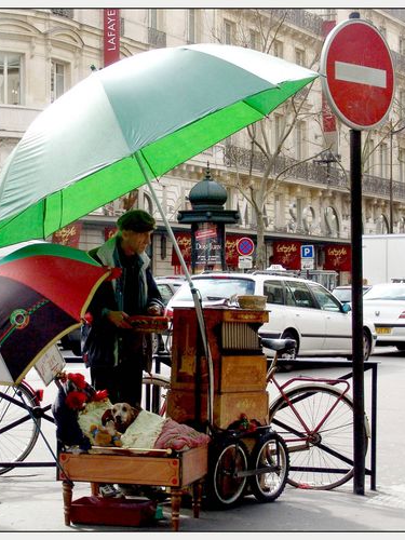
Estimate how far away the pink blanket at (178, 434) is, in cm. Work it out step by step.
Opposite edges: (162, 426), (207, 443)
Real span ≈ 25.6 cm
Span in pixels = √((207 - 162)² + (443 - 426)²) = 48 px
Focal length ≈ 1120 px
Depth = focal length · real span / span in pixels = 1120 · 25.6 / 48 = 597.3 cm
